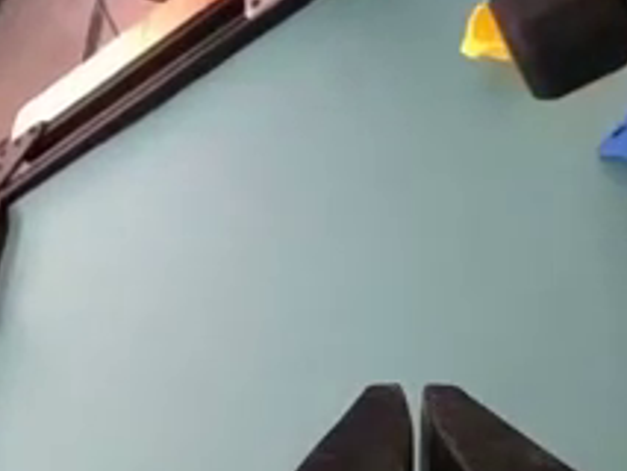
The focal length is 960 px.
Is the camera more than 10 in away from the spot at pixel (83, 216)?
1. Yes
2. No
1

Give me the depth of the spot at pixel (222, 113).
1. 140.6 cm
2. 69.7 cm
2

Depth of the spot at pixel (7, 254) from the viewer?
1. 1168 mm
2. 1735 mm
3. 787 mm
3

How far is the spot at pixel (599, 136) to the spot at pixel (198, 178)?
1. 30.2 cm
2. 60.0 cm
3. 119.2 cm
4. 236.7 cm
1

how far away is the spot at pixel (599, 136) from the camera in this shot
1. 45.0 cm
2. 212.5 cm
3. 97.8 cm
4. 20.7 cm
1

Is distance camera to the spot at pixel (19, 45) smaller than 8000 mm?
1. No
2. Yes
2

